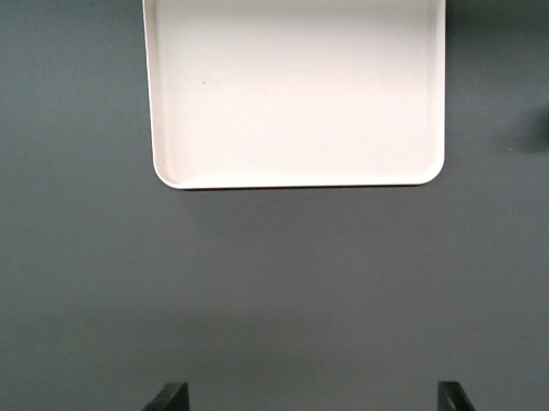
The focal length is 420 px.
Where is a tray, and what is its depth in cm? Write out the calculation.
Position in the image: (288, 84)
Edges: (149, 85), (443, 85)
Apparent span = 443 - 149 = 294 px
Physical span ≈ 37.5 cm
Distance = focal length × physical span / apparent span = 420 × 37.5 / 294 = 53.6 cm
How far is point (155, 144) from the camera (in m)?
0.540
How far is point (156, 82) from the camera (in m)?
0.536
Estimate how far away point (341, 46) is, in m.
0.530
